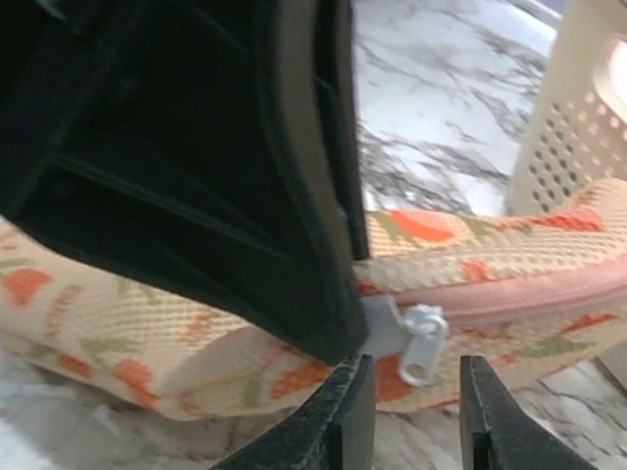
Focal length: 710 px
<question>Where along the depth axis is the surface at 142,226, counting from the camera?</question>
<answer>6 inches.</answer>
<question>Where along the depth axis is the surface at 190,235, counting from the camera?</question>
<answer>6 inches.</answer>
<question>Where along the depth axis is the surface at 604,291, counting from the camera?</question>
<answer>6 inches.</answer>
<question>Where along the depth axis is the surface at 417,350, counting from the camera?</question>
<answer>6 inches.</answer>
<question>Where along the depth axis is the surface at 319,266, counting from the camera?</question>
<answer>6 inches.</answer>
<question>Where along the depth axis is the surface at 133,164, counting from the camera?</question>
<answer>6 inches.</answer>
